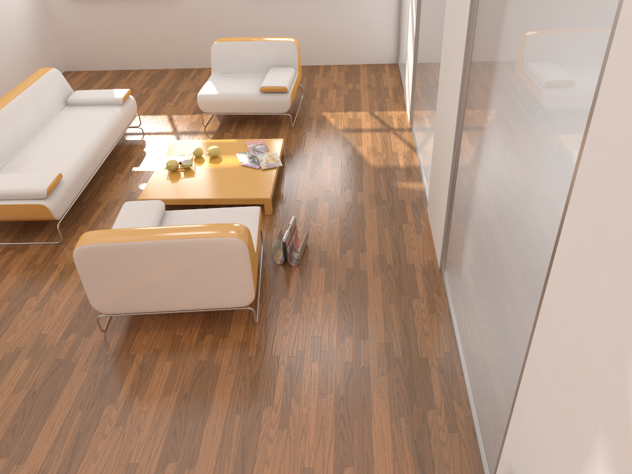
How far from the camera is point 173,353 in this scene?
3.02 m

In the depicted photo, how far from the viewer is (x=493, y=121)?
2.24m

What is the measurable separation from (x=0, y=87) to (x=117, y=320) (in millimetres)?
3915

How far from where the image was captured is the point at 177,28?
264 inches

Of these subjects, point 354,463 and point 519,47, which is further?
point 354,463

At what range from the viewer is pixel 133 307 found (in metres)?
3.03

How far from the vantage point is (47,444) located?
8.51ft

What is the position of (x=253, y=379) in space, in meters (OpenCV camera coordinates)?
(-0.33, 0.75, 2.86)

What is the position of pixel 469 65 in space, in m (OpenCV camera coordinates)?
(0.75, -0.85, 2.69)

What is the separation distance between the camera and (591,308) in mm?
1277

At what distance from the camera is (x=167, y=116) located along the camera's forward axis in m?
5.75

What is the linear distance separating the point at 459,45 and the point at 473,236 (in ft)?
3.34

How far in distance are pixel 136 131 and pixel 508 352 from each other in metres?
4.50

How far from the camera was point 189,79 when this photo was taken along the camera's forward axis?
6629mm

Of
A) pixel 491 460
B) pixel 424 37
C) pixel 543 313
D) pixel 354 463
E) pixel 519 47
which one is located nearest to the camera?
pixel 543 313

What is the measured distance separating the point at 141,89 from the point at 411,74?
3230mm

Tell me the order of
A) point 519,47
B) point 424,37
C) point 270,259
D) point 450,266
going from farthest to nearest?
point 424,37
point 270,259
point 450,266
point 519,47

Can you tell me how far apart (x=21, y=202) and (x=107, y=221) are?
23.8 inches

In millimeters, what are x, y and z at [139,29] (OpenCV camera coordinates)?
(-2175, -2547, 6733)

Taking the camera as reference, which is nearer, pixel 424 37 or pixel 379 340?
pixel 379 340

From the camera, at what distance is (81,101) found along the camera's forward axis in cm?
510

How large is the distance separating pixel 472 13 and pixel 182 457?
2464 mm

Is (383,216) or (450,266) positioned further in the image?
(383,216)
